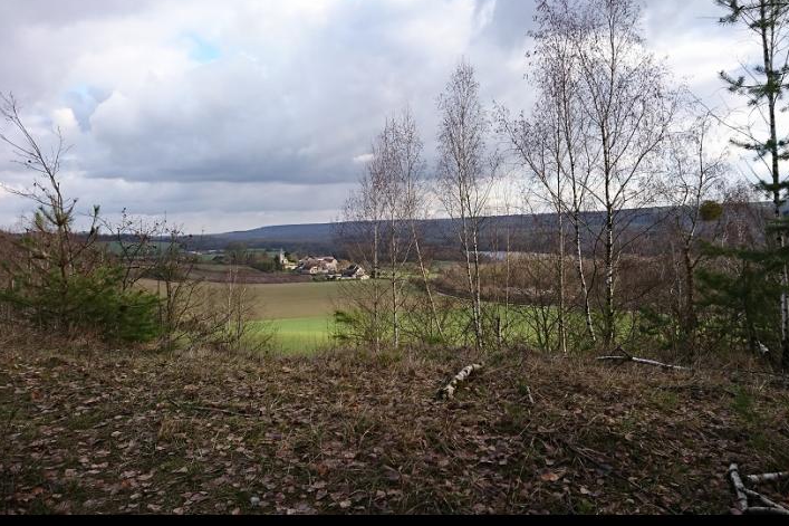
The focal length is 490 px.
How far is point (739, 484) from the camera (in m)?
3.529
